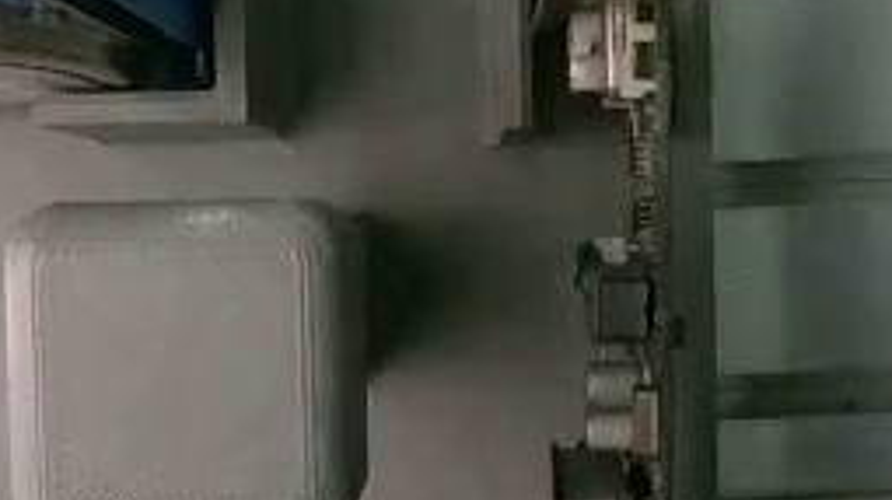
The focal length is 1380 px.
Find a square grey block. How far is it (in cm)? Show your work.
Location: (187, 333)
Opposite edges: (12, 380), (362, 370)
Size in the image = √((362 - 12)² + (380 - 370)²) = 350 px
Actual size ≈ 2.9 cm
Depth = focal length · actual size / size in the image = 1380 · 2.9 / 350 = 11.4 cm
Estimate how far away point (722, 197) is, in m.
0.258
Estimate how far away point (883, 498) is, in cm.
26.0
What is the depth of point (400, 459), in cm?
25.5
